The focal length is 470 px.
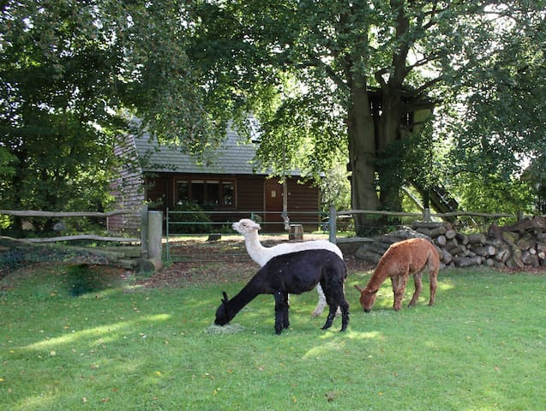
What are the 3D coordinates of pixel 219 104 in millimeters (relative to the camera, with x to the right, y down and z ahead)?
(-1479, -2804, 13180)

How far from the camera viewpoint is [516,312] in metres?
7.71

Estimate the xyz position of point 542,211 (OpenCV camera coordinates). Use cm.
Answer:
(921, 22, 1620)

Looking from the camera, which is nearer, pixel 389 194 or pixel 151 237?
pixel 151 237

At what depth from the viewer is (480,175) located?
14.7m

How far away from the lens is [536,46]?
10.9 meters

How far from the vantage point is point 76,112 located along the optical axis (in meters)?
12.4

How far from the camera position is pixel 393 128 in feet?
54.3

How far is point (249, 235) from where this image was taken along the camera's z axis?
24.6 feet

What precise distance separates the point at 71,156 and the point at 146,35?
14.3ft

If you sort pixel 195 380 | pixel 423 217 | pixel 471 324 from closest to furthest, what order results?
1. pixel 195 380
2. pixel 471 324
3. pixel 423 217

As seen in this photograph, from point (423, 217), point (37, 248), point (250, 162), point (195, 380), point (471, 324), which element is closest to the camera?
point (195, 380)

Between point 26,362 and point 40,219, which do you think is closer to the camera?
point 26,362

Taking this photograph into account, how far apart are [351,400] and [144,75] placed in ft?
28.9

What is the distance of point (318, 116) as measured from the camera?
17688 millimetres

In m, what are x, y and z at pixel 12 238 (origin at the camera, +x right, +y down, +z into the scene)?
(-5.71, 0.72, 10.38)

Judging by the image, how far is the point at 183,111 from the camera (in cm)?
952

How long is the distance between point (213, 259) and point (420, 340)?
26.3 feet

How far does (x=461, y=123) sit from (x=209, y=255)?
300 inches

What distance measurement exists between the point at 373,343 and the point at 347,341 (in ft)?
1.08

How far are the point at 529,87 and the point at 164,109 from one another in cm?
927

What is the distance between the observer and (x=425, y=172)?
15.5 meters

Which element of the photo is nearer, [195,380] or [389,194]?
[195,380]
